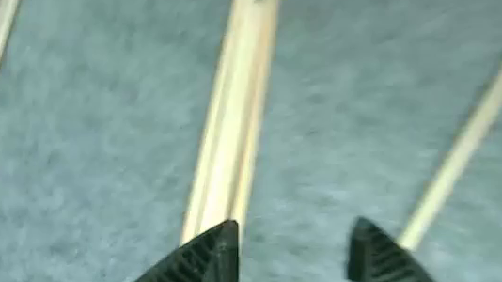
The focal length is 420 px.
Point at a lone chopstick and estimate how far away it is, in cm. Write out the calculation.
Position in the image: (483, 114)
Endpoints: (474, 110), (494, 122)
Apparent span = √((494 − 474)² + (122 − 110)²) = 23 px
Actual span ≈ 1.2 cm
Distance = focal length × actual span / apparent span = 420 × 1.2 / 23 = 21.9 cm
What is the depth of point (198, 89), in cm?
21.3
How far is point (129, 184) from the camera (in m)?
0.20
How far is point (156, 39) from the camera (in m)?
0.22
